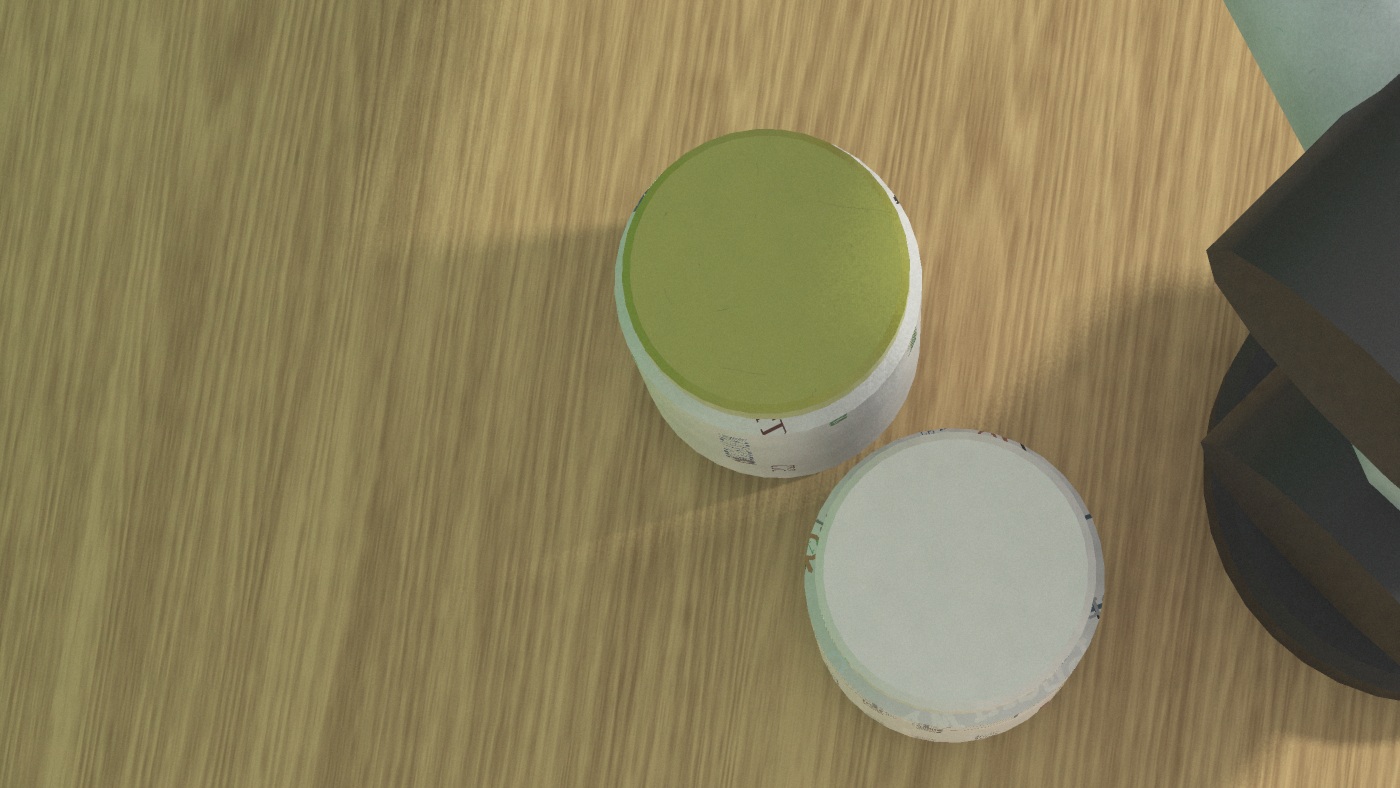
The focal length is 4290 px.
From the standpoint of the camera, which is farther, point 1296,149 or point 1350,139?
point 1296,149

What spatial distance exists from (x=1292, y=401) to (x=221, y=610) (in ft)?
0.977

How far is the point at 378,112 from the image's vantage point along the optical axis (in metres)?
1.134

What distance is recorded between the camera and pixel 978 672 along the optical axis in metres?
0.999

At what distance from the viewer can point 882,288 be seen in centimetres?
99.7

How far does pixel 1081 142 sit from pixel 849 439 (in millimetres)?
114

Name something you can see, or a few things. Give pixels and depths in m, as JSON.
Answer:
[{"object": "jar", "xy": [953, 584], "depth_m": 1.002}]

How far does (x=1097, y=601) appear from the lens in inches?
40.10

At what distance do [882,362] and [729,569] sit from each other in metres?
0.121

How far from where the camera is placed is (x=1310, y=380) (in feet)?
2.728

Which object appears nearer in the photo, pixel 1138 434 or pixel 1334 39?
pixel 1334 39

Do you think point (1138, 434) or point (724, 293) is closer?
point (724, 293)

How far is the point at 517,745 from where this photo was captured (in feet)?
3.649

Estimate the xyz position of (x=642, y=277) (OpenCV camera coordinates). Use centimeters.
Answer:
(-1.3, -2.7, 100.0)

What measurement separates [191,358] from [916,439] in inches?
8.72

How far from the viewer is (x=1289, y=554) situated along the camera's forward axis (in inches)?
41.06

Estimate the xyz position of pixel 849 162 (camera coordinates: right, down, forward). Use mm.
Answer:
(35, -54, 1001)

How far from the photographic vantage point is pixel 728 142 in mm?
1003
